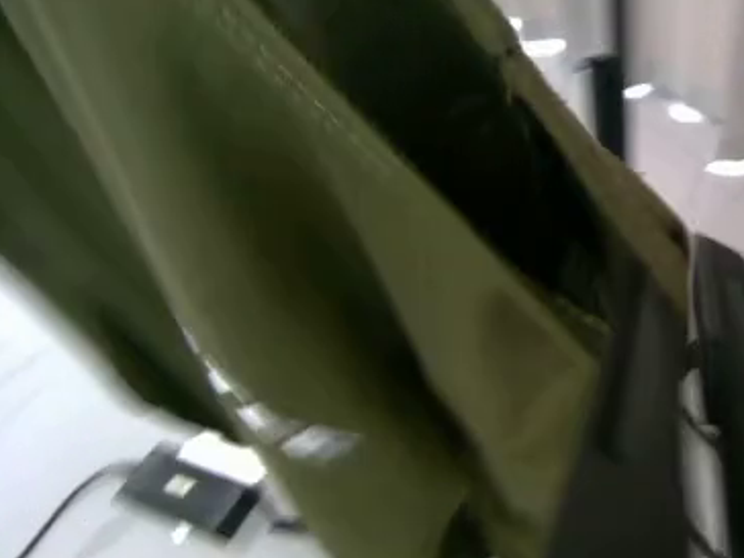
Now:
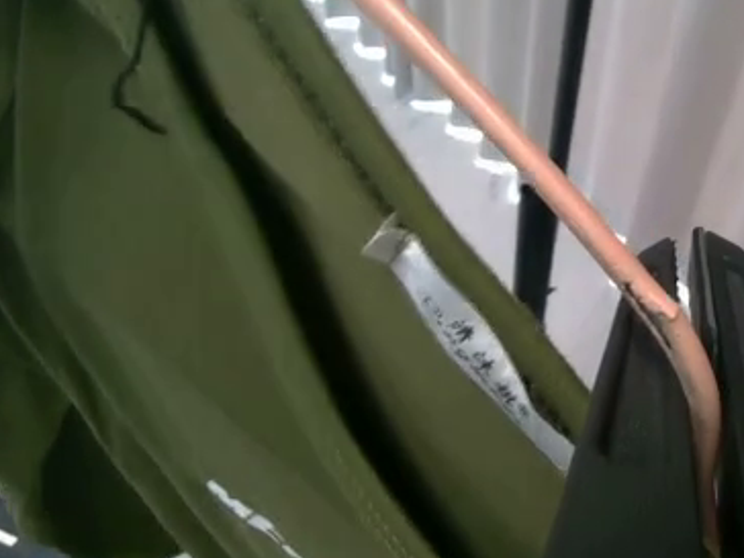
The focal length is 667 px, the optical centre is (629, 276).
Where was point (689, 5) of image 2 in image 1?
out of view
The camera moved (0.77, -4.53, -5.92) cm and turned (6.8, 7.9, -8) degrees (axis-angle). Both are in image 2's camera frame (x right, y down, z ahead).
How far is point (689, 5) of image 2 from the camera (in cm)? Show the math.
Match in image 1: out of view, so can't triangulate
Depth by eye ≈ 117.6 cm
